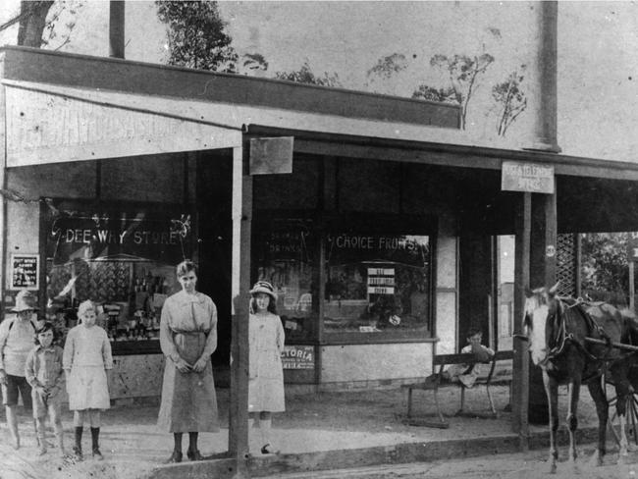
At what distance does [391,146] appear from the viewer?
8.58 m

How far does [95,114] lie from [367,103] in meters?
8.87

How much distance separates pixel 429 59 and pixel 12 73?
2981 cm

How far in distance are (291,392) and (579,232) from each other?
21.0ft

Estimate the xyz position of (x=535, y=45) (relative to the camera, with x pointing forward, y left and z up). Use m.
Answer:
(10.37, -2.77, 2.48)

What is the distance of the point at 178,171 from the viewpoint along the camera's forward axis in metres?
11.5

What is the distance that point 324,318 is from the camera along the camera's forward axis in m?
12.3

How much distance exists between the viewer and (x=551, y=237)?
32.3 ft

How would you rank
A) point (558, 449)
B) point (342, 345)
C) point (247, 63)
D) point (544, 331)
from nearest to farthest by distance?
point (544, 331)
point (558, 449)
point (342, 345)
point (247, 63)

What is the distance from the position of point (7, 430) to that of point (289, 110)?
7980mm

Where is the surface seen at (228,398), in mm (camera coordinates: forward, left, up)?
(11375, 1277, -2229)

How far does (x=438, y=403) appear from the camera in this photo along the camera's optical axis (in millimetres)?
10750

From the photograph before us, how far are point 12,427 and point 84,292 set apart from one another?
260 cm

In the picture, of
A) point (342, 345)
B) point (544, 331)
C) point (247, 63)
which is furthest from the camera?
point (247, 63)

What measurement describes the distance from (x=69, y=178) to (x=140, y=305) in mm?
1962

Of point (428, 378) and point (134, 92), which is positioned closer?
point (428, 378)

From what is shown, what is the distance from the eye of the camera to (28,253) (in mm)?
10398

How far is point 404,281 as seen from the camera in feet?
43.2

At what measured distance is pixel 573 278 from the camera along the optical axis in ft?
64.6

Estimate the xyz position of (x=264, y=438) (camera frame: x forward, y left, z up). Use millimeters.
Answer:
(8094, 545, -1988)

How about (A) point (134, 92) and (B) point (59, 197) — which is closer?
(B) point (59, 197)

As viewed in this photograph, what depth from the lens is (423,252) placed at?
13.4 m

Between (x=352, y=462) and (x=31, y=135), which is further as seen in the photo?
(x=31, y=135)
